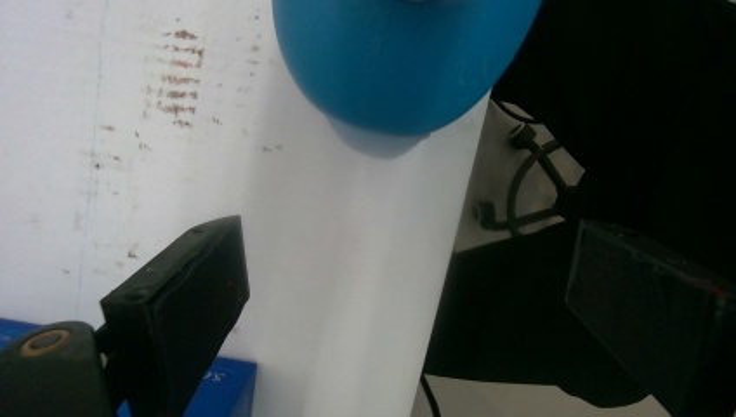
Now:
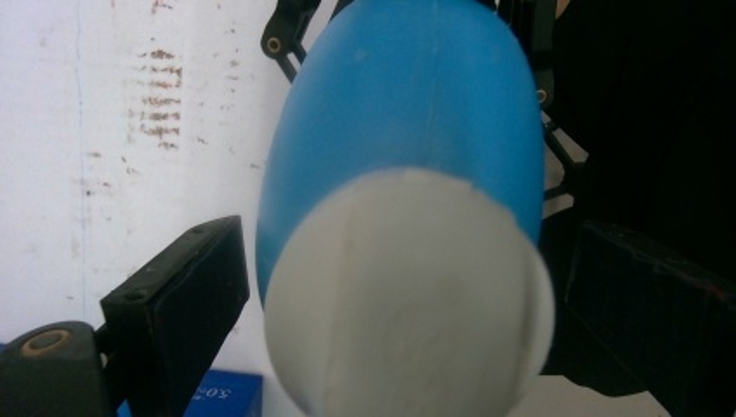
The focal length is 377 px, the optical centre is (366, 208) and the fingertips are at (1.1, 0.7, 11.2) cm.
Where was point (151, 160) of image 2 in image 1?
[164, 137]
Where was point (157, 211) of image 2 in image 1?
[165, 188]
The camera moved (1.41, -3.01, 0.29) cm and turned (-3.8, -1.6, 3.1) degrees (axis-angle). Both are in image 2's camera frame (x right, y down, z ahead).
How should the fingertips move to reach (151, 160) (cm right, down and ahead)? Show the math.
In image 1: (164, 137)
Lens distortion: small
Corrected for the turn = (164, 137) rotated by (3.8, 1.6, -3.1) degrees = (171, 123)
Shift in y = 123 − 160 = -37 px
Pixels from centre = 123 − 208 = -85 px
Depth = (focal length × move down − pixels from centre × move ahead) / shift = (377 × (-3.01) − (-85) × 0.29) / (-37) = (-1134.77 − (-24.65)) / (-37) = -1110.12 / (-37) = 30.0 cm
Right of the camera ≈ -17.3 cm
Down from the camera ≈ -3.9 cm
Offset = (right, down, depth) − fingertips = (-17.3, -3.9, 30.0) − (1.1, 0.7, 11.2) = (-18.4, -4.6, 18.8) cm
Would the fingertips close on that exact spot? no
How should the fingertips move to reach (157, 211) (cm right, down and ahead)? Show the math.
In image 1: (165, 188)
Lens distortion: small
Corrected for the turn = (165, 188) rotated by (3.8, 1.6, -3.1) degrees = (176, 174)
Shift in y = 174 − 211 = -37 px
Pixels from centre = 174 − 208 = -34 px
Depth = (focal length × move down − pixels from centre × move ahead) / shift = (377 × (-3.01) − (-34) × 0.29) / (-37) = (-1134.77 − (-9.86)) / (-37) = -1124.91 / (-37) = 30.4 cm
Right of the camera ≈ -17.1 cm
Down from the camera ≈ 0.2 cm
Offset = (right, down, depth) − fingertips = (-17.1, 0.2, 30.4) − (1.1, 0.7, 11.2) = (-18.2, -0.5, 19.2) cm
Would the fingertips close on that exact spot? no
